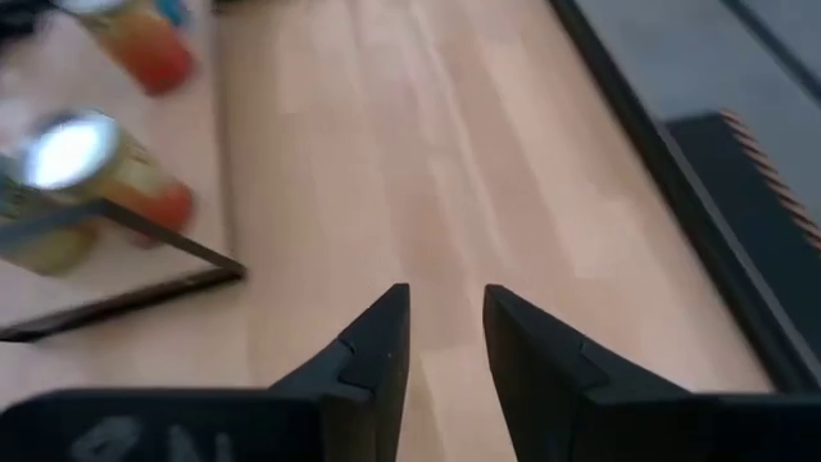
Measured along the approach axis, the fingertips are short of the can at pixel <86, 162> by 17 centimeters.
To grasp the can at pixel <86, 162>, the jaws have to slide left.
